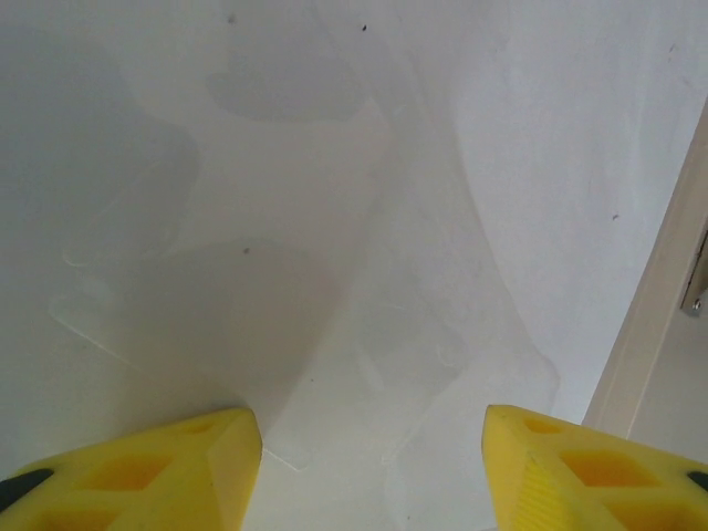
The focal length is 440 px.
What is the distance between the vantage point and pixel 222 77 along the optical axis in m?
0.07

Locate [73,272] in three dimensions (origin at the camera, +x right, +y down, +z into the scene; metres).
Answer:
(-0.046, 0.001, 0.068)

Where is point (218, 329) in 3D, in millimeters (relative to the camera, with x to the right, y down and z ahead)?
(-27, 12, 84)

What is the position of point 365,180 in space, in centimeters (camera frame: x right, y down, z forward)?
(0.1, -1.8, 9.4)

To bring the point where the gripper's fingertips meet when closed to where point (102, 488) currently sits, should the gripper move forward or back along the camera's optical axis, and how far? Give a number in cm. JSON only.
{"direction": "back", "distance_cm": 3.0}

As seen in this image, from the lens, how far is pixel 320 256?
9.2 cm

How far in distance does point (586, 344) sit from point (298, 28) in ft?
0.48

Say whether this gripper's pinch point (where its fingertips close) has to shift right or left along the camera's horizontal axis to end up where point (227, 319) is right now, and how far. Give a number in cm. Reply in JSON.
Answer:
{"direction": "left", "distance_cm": 2.7}

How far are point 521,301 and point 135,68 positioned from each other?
116mm

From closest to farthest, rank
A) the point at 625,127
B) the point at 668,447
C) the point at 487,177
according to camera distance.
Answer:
the point at 487,177, the point at 625,127, the point at 668,447

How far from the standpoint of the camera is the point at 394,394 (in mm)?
113

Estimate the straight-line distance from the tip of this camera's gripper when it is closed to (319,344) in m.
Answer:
0.02

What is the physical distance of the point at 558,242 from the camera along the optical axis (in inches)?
5.39

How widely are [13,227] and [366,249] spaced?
0.06 m

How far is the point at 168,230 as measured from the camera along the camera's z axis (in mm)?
75

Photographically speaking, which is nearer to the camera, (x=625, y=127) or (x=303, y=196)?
(x=303, y=196)

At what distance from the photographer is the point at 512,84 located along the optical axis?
4.36 inches

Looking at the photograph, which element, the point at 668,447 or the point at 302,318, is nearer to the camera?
the point at 302,318

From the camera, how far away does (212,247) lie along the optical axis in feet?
0.26

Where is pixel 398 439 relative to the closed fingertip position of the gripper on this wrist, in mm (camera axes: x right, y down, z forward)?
(9, 12, 25)

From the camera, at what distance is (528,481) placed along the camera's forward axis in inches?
2.71

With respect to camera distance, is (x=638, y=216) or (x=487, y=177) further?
(x=638, y=216)

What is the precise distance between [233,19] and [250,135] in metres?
0.02

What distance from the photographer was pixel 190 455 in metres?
0.07

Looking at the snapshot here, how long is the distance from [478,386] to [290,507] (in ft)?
0.21

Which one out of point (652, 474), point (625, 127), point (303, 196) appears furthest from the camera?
point (625, 127)

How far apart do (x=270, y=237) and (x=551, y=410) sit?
0.427 ft
